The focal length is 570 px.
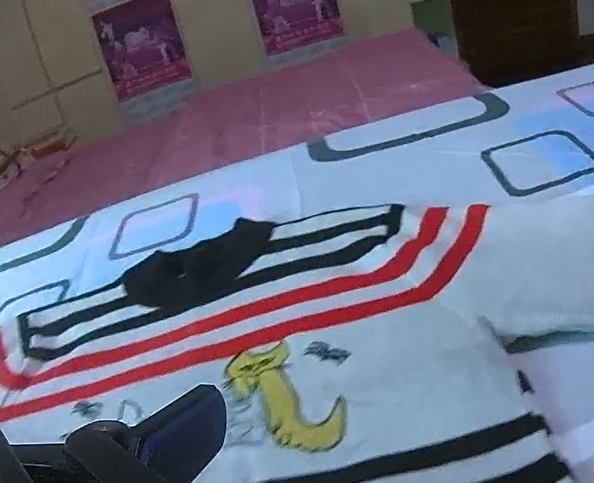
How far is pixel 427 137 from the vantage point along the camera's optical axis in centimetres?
65.1

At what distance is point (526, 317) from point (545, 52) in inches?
132.44

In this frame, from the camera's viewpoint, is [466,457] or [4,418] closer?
[466,457]

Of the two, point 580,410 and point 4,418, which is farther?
point 4,418

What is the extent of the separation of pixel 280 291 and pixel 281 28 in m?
2.384

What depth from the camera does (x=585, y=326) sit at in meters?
0.327

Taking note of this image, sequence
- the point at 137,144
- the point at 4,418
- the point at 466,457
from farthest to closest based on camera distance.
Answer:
the point at 137,144
the point at 4,418
the point at 466,457

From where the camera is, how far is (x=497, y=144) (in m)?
0.585

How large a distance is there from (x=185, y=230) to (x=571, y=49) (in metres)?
3.332

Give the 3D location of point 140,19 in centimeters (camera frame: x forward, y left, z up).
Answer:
(250.3, 76.5, 102.1)

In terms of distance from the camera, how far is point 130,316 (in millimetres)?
499

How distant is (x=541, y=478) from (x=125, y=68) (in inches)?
106.40

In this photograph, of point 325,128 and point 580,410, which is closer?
point 580,410

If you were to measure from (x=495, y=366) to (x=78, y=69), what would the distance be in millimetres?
2697

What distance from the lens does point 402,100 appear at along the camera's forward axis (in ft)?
4.777

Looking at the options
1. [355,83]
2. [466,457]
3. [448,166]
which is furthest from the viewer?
[355,83]

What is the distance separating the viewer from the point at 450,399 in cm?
31.3

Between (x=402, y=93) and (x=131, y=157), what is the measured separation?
3.059ft

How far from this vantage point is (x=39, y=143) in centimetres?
259.7

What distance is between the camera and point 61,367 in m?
0.461

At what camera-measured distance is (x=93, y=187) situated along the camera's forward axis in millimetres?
1760

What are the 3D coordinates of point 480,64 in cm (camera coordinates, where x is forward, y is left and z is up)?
(307.3, -101.6, 102.4)

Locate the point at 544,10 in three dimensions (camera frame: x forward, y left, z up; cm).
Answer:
(311.4, -146.4, 144.9)
